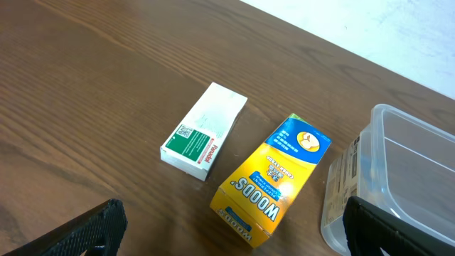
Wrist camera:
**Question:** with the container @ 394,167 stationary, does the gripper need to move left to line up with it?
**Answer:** no

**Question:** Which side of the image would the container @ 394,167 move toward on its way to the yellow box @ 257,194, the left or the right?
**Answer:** left

